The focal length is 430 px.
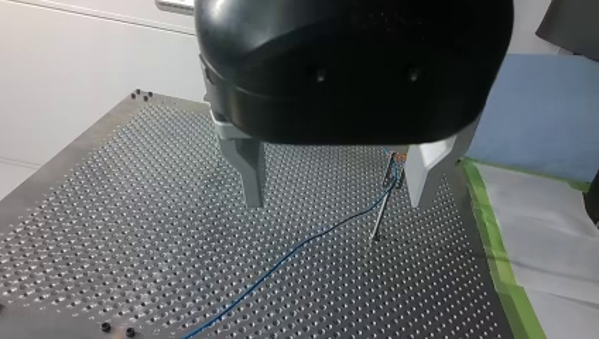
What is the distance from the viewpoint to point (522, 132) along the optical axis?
123.5cm

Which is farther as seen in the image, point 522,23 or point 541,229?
point 522,23

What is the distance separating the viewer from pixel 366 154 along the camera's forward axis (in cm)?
99.3

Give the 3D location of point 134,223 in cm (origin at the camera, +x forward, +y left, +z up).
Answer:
(67.0, 26.4, -6.4)

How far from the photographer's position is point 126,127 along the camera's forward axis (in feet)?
2.984

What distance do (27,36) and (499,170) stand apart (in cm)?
159.2

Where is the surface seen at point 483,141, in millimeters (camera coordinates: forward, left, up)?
(1232, -513, 117)

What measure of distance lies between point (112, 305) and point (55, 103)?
1390 millimetres

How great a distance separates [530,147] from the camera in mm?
1205

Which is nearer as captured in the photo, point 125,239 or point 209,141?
point 125,239

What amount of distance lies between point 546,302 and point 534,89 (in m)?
0.853

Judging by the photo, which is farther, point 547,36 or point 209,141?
point 547,36

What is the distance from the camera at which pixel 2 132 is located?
1736 mm

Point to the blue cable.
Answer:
(295, 247)

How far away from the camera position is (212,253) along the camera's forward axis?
0.644m

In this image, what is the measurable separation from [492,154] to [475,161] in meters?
0.177

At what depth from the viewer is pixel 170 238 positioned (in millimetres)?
657

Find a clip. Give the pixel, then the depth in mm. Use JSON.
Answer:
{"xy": [384, 202], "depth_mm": 706}

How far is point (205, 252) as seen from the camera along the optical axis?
645 mm
